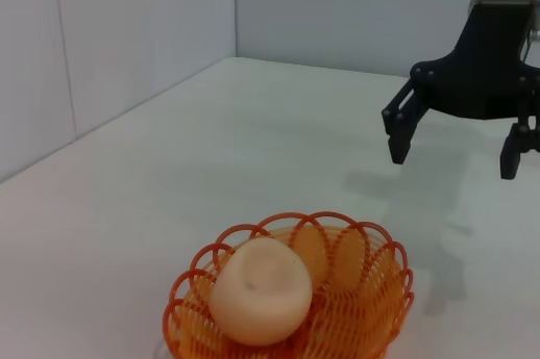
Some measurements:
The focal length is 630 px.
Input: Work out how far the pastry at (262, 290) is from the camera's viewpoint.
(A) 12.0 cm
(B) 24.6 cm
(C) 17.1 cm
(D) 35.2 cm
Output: D
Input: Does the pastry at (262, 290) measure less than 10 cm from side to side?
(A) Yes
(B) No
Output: A
